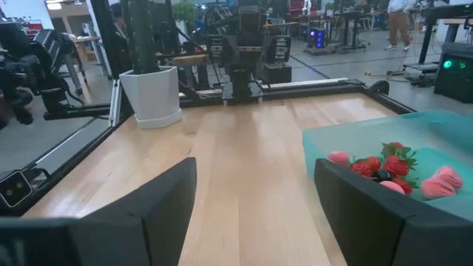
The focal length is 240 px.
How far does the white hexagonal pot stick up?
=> Around 13.3 cm
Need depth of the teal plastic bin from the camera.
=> Around 38.8 cm
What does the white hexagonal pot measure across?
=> Around 12.2 cm
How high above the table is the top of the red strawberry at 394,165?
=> Around 5.9 cm
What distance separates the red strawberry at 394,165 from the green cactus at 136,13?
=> Around 57.9 cm
